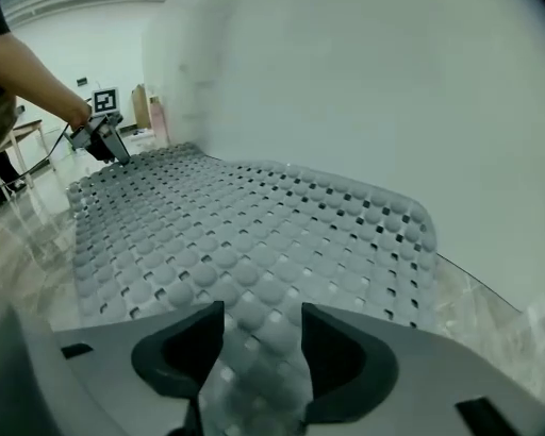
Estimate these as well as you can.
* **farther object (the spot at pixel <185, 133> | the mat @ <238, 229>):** the spot at pixel <185, 133>
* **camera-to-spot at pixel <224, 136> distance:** 35.4 centimetres
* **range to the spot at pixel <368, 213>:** 21.0 centimetres
